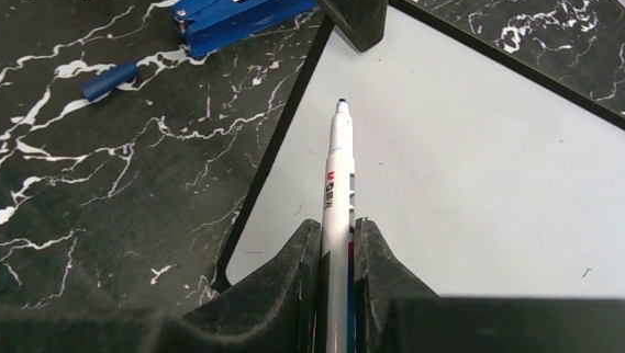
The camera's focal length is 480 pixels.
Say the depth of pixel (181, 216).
Roughly 0.342 m
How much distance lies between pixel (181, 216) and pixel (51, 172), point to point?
Roughly 0.088 m
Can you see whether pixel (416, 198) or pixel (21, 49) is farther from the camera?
Pixel (21, 49)
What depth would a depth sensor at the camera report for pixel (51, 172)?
Roughly 0.332 m
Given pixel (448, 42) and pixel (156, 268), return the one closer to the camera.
Pixel (448, 42)
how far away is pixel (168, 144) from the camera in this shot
Roughly 0.356 m
